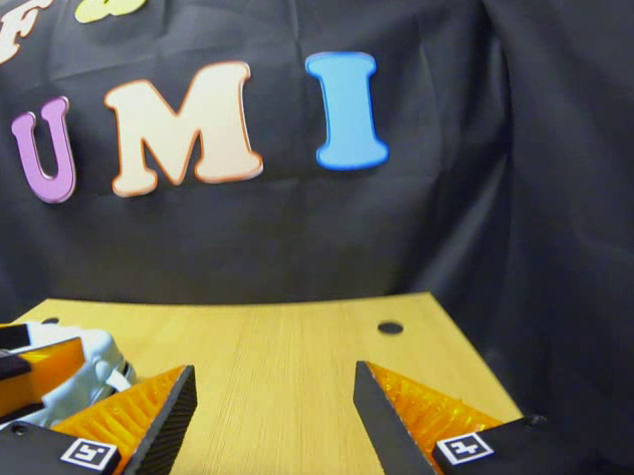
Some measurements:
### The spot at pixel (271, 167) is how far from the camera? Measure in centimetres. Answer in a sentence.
The spot at pixel (271, 167) lies at roughly 74.3 cm from the camera.

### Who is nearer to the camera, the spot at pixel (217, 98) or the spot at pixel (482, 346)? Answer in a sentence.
Looking at the spot at pixel (217, 98) and the spot at pixel (482, 346), what sits nearer the lens is the spot at pixel (217, 98).

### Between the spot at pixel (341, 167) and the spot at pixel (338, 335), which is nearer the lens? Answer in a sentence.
Looking at the spot at pixel (338, 335) and the spot at pixel (341, 167), the camera sits closer to the spot at pixel (338, 335).

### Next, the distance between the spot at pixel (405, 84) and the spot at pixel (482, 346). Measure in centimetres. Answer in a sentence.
A straight line from the spot at pixel (405, 84) to the spot at pixel (482, 346) would be 94.2 cm long.

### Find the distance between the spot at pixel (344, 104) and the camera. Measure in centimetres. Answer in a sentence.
The camera is separated from the spot at pixel (344, 104) by 72.6 cm.

